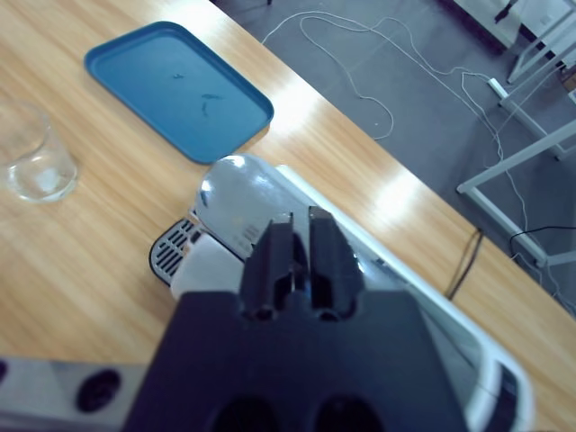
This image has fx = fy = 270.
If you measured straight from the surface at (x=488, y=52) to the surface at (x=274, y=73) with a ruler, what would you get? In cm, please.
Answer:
317.4 cm
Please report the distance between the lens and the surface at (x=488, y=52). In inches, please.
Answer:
100.3 in
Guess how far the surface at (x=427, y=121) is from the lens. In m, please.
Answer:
1.818 m
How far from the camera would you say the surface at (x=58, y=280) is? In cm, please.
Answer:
27.0 cm
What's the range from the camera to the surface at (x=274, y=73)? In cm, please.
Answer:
47.0 cm
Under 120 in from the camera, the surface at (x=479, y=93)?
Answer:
yes
